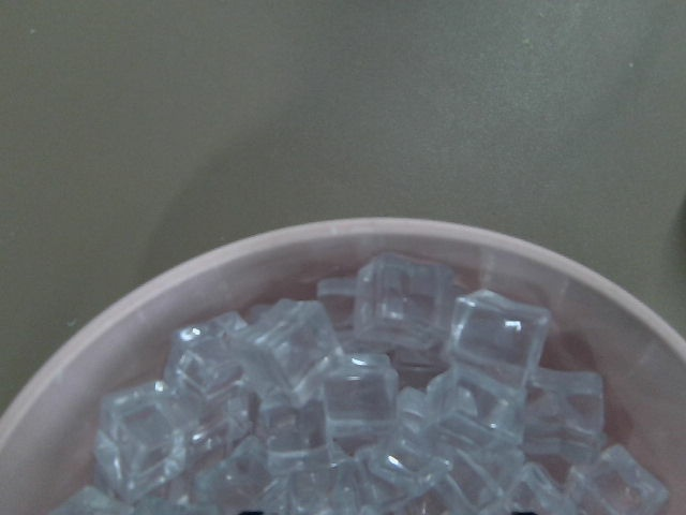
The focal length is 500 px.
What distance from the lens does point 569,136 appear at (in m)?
0.214

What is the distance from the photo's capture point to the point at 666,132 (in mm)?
215

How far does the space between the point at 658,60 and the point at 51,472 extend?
28.9 centimetres

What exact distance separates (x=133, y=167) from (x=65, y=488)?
0.125 m

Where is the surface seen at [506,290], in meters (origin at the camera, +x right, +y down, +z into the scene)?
(0.062, 0.013, 0.189)

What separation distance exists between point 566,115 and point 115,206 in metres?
0.197

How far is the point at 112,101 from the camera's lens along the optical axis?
211 millimetres

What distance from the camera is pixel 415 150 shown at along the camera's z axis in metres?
0.213

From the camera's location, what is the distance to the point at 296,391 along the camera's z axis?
0.508 feet

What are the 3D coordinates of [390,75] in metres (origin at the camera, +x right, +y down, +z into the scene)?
(0.020, -0.077, 0.213)

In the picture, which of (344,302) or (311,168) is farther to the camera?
(311,168)

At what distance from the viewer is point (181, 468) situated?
0.499 feet

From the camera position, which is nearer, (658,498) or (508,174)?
(658,498)

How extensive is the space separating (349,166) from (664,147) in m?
0.137

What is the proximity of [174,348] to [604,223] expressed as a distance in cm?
18.2

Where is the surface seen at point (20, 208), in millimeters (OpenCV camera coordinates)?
(-137, -20, 210)

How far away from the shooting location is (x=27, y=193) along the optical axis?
0.210m

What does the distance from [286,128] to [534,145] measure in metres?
0.107

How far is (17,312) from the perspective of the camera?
20.9 cm

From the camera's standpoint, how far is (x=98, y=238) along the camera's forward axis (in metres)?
0.210

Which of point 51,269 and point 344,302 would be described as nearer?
point 344,302
